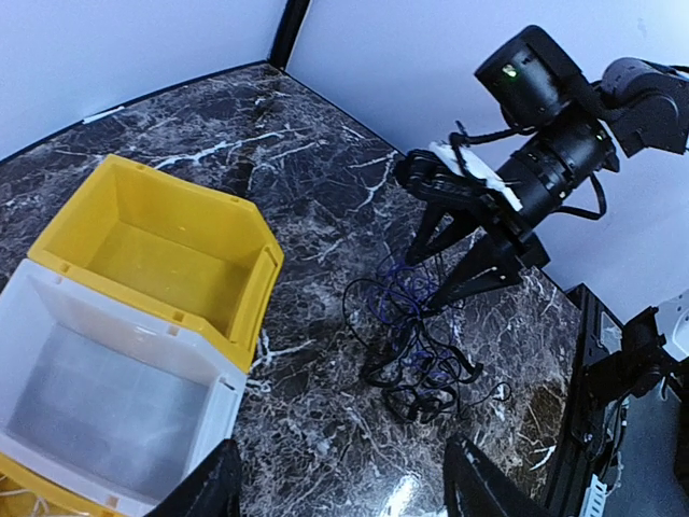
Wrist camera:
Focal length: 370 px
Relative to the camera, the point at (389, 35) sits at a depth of 21.1 in.
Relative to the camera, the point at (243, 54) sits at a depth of 23.3 in.
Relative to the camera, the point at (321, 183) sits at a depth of 18.0 in.
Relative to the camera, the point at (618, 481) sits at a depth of 13.4 in.
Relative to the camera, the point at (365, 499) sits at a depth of 10.2 in.
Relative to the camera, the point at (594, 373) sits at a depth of 15.8 in.
